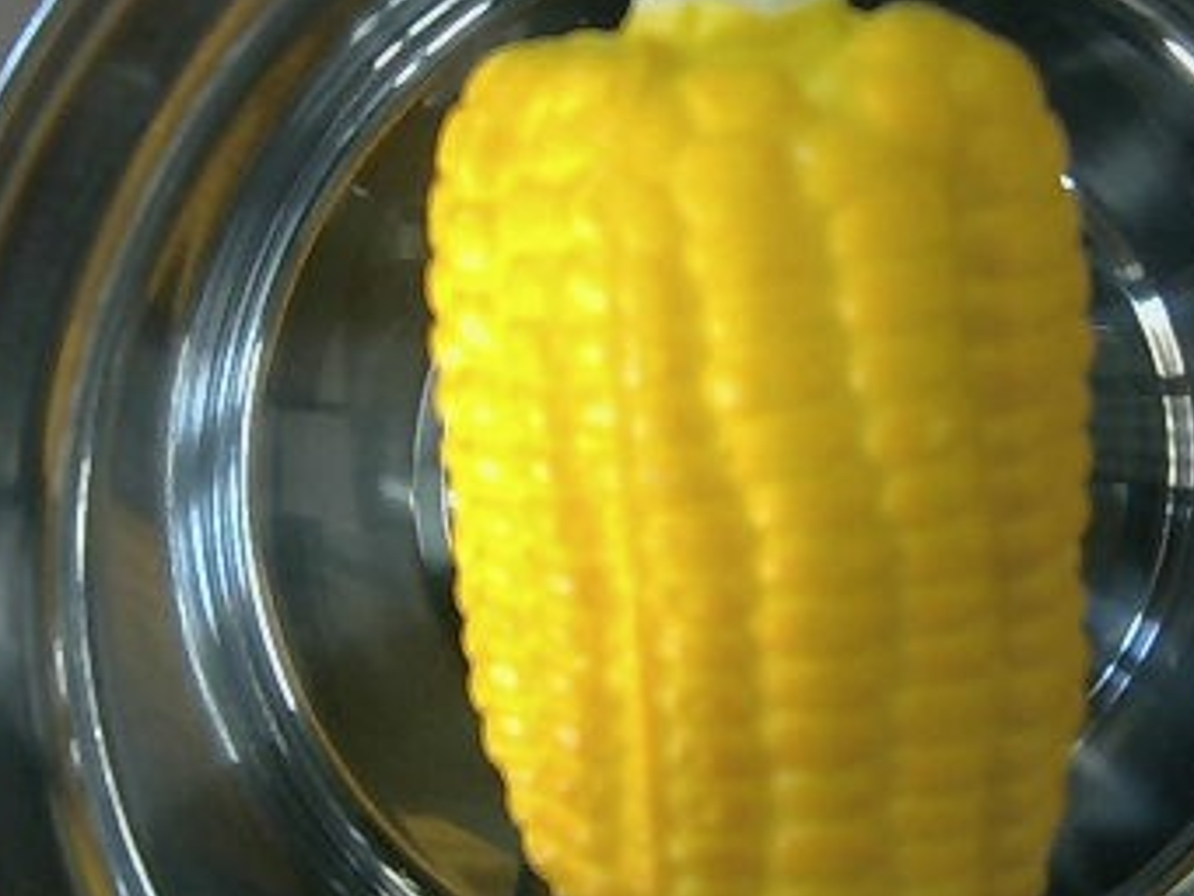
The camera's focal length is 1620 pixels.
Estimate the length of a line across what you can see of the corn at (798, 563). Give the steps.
Actual span ≈ 4.8 cm
Endpoints: (456, 563), (1076, 563)
Span in the image = 1076 − 456 = 620 px
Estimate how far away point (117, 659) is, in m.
0.202
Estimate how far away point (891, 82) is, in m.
0.114
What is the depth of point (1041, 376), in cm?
11.9
